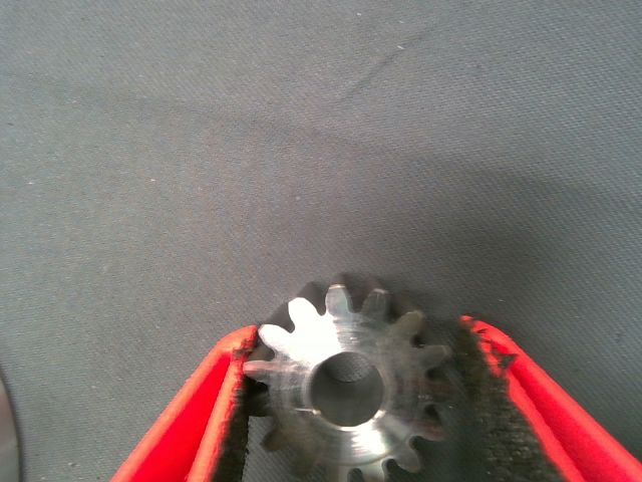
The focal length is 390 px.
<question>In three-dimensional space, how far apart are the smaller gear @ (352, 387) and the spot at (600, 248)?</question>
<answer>Straight line: 7.3 cm.</answer>
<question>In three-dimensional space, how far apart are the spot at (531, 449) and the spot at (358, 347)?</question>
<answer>Straight line: 3.3 cm.</answer>
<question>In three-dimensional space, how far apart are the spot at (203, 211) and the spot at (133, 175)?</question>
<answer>Straight line: 2.1 cm.</answer>
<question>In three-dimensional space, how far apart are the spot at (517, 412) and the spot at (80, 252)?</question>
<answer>Straight line: 10.8 cm.</answer>
